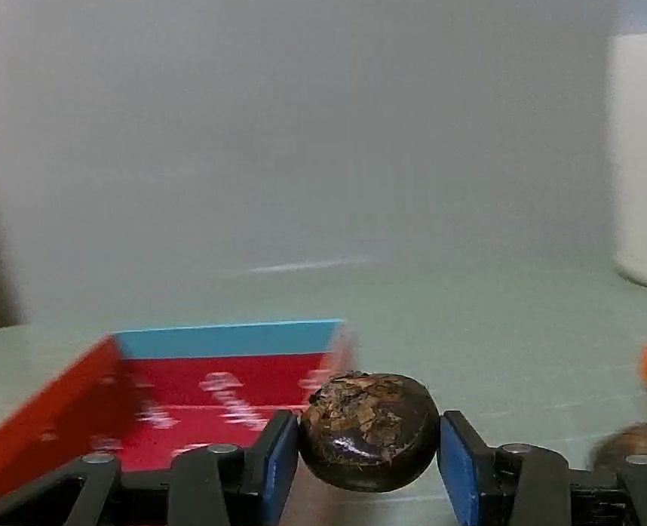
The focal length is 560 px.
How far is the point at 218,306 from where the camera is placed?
2.045 feet

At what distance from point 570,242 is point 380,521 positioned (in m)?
0.406

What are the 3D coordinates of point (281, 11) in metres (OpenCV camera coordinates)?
(-0.047, -0.260, 0.546)

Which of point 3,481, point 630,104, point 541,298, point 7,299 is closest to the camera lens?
point 3,481

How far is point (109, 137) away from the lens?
620 mm

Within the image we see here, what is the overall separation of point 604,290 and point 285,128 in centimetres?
35.2

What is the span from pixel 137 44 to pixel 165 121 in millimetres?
98

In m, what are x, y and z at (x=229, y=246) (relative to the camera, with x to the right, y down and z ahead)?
(-0.105, -0.019, 0.626)

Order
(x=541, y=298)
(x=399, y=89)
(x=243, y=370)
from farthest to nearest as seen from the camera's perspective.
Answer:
(x=399, y=89), (x=541, y=298), (x=243, y=370)

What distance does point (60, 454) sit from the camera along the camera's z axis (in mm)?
303

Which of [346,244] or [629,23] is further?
[346,244]

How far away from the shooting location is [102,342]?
1.197 feet

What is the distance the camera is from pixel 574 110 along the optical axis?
51.3 cm

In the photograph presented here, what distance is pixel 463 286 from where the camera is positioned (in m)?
0.523

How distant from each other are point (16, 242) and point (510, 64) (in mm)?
645

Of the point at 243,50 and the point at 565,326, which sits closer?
the point at 565,326

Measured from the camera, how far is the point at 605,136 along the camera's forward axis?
1.680ft

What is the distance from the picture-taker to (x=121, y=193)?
63.6 cm

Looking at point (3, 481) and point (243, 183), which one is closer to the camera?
point (3, 481)

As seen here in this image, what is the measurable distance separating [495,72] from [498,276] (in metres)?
0.204

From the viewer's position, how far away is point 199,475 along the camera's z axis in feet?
0.300

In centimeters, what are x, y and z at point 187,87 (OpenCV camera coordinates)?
(-15.1, -19.1, 58.7)

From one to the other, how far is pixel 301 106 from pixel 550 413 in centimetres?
39.7
